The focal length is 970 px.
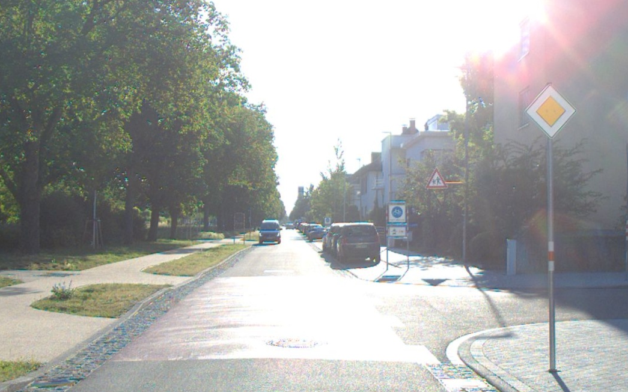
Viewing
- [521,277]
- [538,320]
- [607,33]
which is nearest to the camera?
[538,320]

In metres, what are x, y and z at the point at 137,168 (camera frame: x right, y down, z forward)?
(-9.44, -1.42, 52.27)

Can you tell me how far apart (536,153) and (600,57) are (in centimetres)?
461

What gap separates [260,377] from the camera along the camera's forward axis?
10.2 metres

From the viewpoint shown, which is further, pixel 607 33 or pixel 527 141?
pixel 527 141

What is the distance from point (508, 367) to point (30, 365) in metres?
5.46

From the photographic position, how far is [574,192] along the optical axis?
3396cm

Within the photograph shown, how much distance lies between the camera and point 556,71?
119ft

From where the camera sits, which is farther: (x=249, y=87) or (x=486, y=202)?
(x=249, y=87)

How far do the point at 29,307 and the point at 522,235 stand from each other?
20.3 metres

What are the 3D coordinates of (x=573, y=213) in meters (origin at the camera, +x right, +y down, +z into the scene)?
(9.67, 0.61, 35.98)

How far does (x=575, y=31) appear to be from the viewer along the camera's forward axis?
36.1 metres

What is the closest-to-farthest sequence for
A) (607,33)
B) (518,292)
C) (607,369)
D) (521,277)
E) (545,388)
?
(545,388)
(607,369)
(518,292)
(521,277)
(607,33)

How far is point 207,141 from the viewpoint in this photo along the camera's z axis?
59834 millimetres

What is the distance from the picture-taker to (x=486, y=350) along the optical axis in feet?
41.0

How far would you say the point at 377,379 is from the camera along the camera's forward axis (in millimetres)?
10114

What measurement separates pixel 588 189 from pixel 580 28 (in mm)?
5747

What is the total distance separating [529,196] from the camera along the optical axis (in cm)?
3379

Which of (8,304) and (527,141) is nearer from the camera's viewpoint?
(8,304)

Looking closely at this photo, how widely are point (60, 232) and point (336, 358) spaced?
108 feet

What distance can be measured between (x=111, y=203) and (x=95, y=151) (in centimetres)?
1400

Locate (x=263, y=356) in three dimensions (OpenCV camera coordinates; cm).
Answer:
(-61, 186, 1174)

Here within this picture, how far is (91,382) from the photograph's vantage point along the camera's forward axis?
10.0 meters
